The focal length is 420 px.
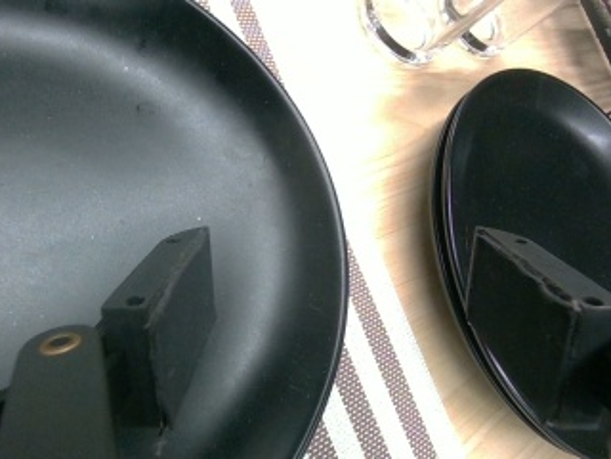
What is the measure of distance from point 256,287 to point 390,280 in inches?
2.91

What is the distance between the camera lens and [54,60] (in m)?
0.14

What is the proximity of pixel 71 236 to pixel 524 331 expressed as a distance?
0.13m

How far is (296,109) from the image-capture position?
164 millimetres

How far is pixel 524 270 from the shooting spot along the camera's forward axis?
82 mm

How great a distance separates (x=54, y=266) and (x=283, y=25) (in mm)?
156

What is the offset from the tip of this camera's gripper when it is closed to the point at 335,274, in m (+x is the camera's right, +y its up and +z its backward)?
(0.003, -0.009, -0.041)

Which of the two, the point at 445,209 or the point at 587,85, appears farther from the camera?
the point at 587,85

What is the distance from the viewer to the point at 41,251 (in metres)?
0.13

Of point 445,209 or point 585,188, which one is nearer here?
point 445,209

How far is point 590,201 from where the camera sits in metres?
0.27

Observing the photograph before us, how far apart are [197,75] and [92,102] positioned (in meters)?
0.04

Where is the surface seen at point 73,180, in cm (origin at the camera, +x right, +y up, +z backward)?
(-8.0, 1.7, -14.0)

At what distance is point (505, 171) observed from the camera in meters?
0.24

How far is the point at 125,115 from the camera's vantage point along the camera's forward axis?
0.15m

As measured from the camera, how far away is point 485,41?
10.85 inches

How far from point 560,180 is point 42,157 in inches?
11.01

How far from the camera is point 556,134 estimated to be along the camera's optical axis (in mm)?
265

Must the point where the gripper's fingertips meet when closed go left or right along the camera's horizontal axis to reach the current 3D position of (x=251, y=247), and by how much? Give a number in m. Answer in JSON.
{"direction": "left", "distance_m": 0.029}

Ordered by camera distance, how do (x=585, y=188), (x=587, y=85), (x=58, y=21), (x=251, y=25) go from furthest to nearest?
(x=587, y=85) > (x=585, y=188) > (x=251, y=25) > (x=58, y=21)

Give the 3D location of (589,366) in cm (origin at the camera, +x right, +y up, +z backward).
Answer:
(4.8, -2.3, -7.0)

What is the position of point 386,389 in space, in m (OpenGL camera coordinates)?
(0.036, -0.071, -0.183)

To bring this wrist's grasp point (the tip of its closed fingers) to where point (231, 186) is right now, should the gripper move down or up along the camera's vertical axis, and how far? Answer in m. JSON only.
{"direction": "up", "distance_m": 0.024}

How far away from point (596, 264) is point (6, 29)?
0.32m

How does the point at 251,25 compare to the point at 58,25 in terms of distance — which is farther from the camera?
the point at 251,25

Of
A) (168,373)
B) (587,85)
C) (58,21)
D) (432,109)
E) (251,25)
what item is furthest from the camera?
(587,85)

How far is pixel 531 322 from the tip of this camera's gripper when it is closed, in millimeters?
50
